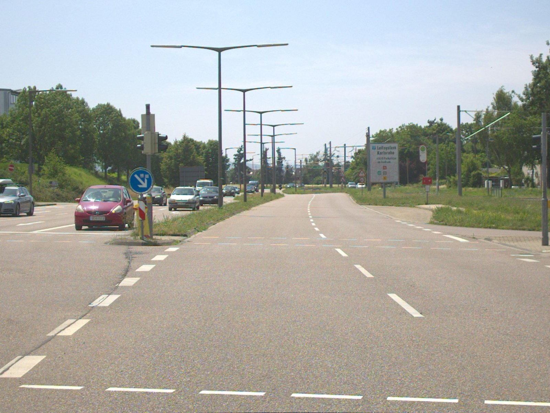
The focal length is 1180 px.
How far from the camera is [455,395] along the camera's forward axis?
8.64 m

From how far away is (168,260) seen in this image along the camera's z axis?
23.7 metres

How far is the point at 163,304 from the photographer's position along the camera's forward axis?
15.2m

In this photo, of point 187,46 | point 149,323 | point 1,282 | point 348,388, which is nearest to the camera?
point 348,388

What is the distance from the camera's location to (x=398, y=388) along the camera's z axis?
895 cm

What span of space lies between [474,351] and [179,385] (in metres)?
3.23

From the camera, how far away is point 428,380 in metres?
9.24

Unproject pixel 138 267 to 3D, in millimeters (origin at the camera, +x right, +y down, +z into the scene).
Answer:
(-2493, 1105, 21596)

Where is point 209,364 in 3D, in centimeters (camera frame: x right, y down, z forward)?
(-55, 134, 1003)

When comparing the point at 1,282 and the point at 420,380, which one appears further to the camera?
the point at 1,282

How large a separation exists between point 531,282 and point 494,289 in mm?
1544

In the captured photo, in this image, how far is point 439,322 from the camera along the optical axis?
13.2 meters

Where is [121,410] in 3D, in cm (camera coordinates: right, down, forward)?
(-104, 137, 802)

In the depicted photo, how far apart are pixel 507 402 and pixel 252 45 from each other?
55.8 meters

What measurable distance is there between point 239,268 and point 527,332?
32.4 ft

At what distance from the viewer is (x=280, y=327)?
41.3 ft

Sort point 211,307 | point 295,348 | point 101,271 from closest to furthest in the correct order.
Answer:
point 295,348 < point 211,307 < point 101,271

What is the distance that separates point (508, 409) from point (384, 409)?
87 cm

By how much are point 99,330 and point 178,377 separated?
3197 mm

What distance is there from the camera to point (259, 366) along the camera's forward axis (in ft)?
33.0

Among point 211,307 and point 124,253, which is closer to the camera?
point 211,307

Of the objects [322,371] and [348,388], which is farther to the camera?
[322,371]

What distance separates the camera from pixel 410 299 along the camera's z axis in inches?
625
